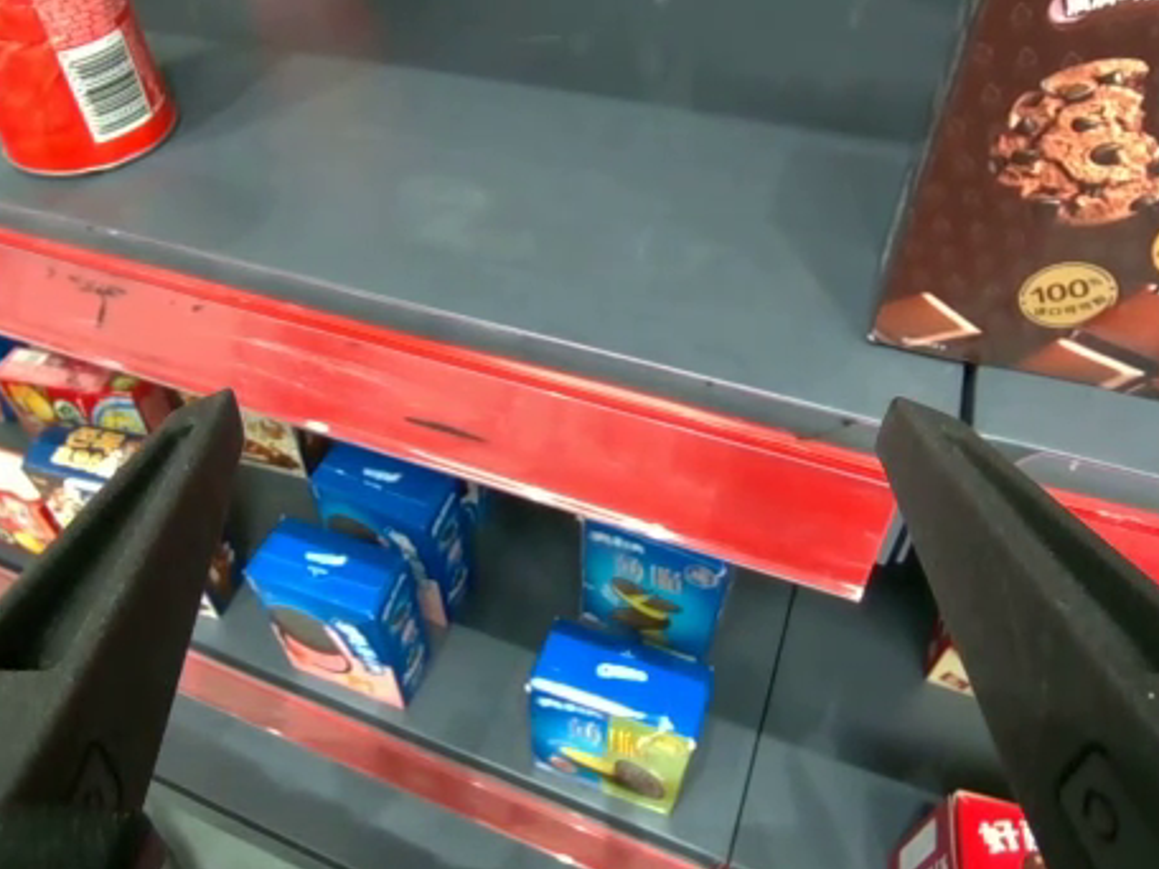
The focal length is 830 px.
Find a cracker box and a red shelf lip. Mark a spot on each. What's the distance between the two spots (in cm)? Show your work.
Cracker box: at (616, 692), depth ≈ 45.7 cm
Red shelf lip: at (334, 735), depth ≈ 61.7 cm
Offset in the image plane ≈ 20.5 cm
Depth offset = 61.7 - 45.7 = 16.0 cm
Total distance = sqrt(offset in the image plane^2 + depth offset^2) = sqrt(20.5^2 + 16.0^2) = 26.0 cm
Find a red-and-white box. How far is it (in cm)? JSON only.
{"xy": [964, 849], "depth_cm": 39.1}
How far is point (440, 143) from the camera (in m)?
0.316
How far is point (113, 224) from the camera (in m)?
0.293
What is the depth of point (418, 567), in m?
0.568
